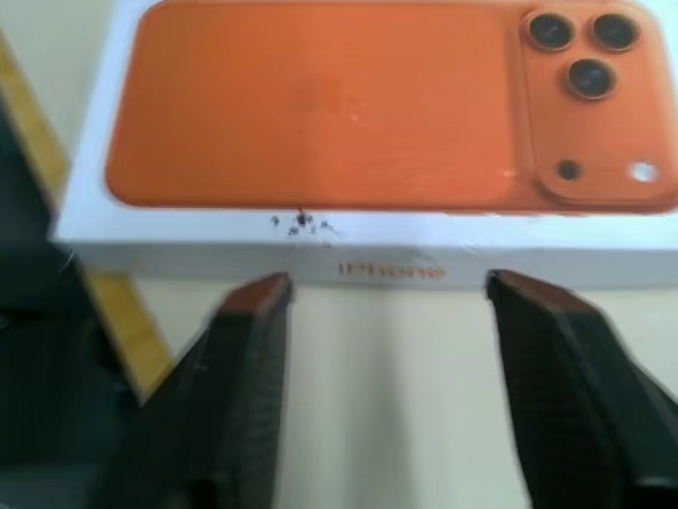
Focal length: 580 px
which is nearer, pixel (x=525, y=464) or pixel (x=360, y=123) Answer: pixel (x=525, y=464)
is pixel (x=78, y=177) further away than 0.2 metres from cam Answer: no
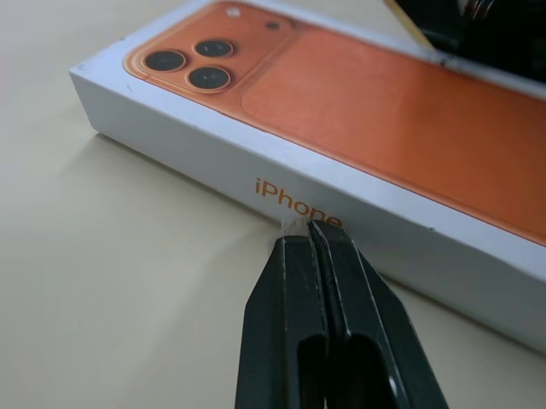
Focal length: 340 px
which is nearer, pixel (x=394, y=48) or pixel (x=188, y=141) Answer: pixel (x=188, y=141)
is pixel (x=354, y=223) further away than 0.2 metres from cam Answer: no
